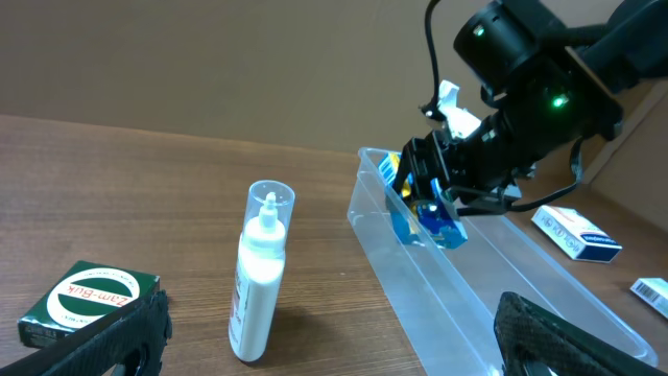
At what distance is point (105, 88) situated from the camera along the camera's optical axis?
0.499 metres

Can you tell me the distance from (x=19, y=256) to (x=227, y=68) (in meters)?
0.362

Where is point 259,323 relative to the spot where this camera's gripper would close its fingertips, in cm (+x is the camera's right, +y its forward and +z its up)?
(-5.2, 14.2, -6.1)

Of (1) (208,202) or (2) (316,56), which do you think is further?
(2) (316,56)

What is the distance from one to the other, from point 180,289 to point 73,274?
80 millimetres

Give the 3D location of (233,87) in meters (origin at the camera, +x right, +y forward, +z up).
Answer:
(-0.166, 0.552, 0.166)

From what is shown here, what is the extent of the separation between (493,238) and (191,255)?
0.328m

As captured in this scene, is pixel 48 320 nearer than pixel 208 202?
Yes

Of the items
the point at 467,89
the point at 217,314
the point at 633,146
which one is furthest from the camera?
the point at 633,146

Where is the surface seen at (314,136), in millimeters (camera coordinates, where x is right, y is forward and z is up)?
(-38, 644, 100)

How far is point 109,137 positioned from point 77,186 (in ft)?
0.459

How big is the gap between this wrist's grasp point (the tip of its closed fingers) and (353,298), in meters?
0.265

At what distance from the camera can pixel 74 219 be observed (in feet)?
1.122

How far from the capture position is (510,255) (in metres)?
0.361

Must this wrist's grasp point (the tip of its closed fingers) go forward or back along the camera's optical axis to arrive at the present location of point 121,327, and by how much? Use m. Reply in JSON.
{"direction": "back", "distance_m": 0.021}

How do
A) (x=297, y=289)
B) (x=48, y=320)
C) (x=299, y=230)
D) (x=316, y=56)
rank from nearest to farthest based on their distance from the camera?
(x=48, y=320) < (x=297, y=289) < (x=299, y=230) < (x=316, y=56)

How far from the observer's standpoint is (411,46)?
599 millimetres

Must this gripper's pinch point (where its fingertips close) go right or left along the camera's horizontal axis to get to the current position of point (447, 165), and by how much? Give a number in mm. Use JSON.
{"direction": "right", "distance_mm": 105}

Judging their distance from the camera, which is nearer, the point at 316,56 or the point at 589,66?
the point at 589,66

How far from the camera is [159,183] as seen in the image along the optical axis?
432 mm

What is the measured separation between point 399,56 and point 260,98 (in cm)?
25.7

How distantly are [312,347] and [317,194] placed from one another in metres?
0.257

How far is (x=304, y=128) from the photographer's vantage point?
2.065 feet

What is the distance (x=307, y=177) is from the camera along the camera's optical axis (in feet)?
1.805

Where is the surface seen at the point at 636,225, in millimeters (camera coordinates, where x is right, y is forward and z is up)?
(682, 759, -82)

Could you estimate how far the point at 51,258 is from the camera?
0.969 feet

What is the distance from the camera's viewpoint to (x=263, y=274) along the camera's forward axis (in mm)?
215
